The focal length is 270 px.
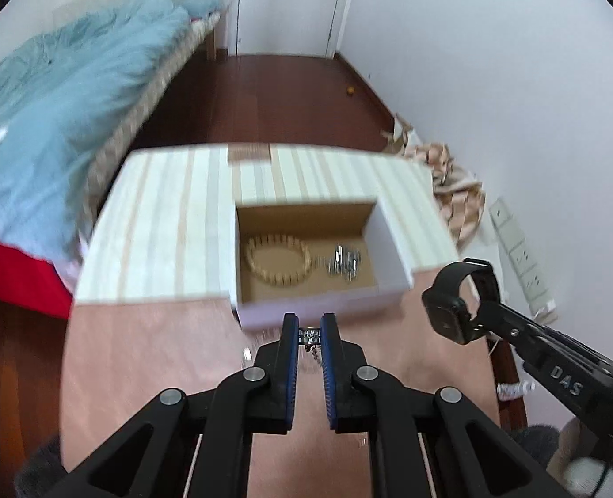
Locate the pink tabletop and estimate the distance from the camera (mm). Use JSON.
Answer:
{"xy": [151, 348], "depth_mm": 255}

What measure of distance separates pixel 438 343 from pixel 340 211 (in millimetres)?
212

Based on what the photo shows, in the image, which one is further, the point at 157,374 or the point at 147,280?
the point at 147,280

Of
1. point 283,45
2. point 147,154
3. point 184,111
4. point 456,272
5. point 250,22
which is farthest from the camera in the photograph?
point 283,45

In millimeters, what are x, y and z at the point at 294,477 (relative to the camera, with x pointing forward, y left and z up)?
(204, 12, -234)

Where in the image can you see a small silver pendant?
[309, 337]

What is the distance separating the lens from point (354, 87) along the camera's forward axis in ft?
5.501

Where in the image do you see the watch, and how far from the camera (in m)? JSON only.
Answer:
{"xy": [449, 313], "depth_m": 0.132}

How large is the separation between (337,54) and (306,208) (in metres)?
2.390

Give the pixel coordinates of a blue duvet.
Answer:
[54, 127]

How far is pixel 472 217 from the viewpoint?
728mm

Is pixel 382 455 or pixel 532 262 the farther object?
pixel 532 262

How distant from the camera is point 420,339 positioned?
12.11 inches

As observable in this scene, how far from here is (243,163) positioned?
0.430 meters

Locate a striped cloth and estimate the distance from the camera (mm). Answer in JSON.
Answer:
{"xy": [164, 224], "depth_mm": 345}

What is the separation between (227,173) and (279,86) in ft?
4.809

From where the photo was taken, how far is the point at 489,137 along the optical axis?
2.398 feet

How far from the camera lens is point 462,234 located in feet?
2.377

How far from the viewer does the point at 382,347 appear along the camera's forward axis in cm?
29.7

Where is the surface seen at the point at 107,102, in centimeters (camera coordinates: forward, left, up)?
(36.8, 39.4, 28.9)

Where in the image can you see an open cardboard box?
(319, 309)

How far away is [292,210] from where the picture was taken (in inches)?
12.48

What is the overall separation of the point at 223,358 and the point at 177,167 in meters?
0.319
